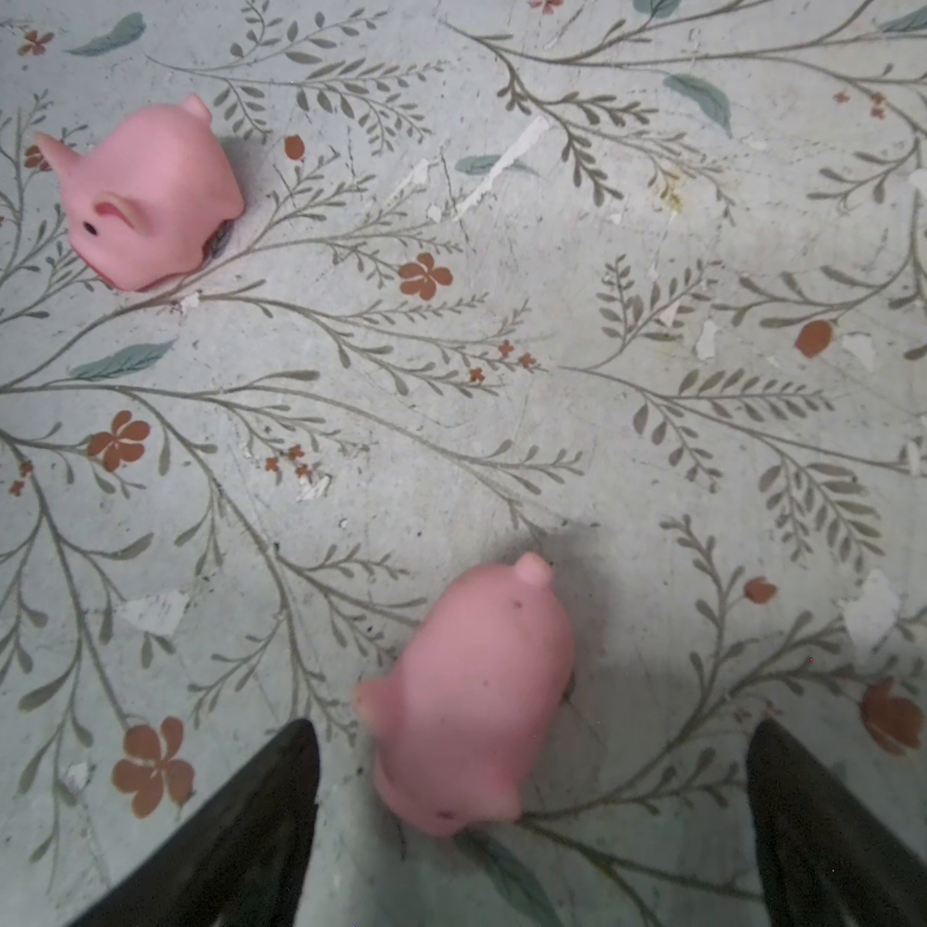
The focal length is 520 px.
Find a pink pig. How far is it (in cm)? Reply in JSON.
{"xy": [473, 697], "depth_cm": 8.9}
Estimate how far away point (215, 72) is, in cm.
17.1
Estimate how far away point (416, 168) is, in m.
0.154
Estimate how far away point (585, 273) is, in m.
0.140
